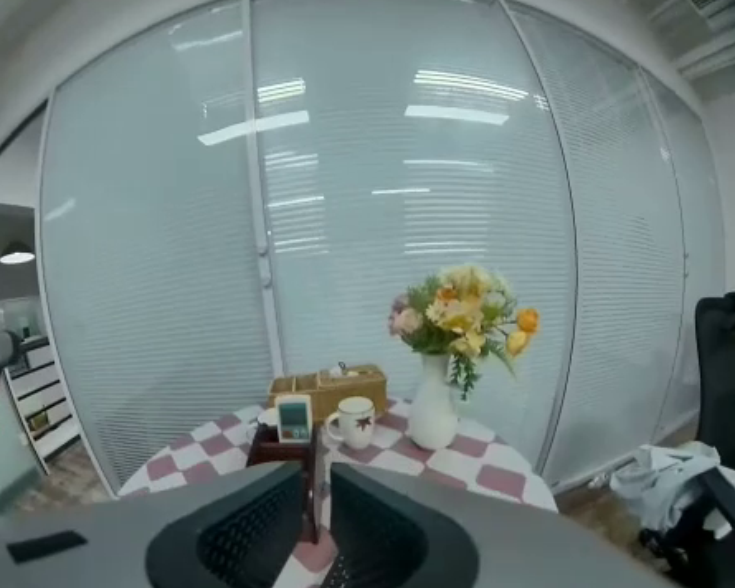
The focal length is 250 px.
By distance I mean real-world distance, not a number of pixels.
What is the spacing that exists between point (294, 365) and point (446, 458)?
498mm

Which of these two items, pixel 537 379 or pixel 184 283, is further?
pixel 537 379

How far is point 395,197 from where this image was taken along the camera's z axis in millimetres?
739

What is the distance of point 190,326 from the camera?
674 mm

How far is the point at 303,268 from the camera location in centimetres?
71.3

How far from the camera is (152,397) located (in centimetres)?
65.3

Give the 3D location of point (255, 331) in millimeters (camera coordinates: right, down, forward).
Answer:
(-343, 108, 709)

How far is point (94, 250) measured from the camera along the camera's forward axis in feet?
1.958

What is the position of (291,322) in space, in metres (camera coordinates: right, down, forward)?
(-0.224, 0.083, 0.714)

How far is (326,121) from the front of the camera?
706 millimetres

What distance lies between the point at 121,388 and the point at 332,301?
0.913m

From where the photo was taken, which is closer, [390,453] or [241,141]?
[390,453]

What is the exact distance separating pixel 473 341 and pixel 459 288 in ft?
0.256

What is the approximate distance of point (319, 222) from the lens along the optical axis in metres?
0.714

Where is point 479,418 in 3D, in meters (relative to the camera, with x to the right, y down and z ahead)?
(0.425, 0.429, 0.827)

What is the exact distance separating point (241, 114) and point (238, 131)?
2.46 inches

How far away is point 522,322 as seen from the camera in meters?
0.328

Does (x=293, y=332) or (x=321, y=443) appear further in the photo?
(x=293, y=332)

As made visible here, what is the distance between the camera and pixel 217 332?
2.262 feet

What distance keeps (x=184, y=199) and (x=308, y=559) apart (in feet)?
3.109

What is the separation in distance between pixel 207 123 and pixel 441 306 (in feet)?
2.928
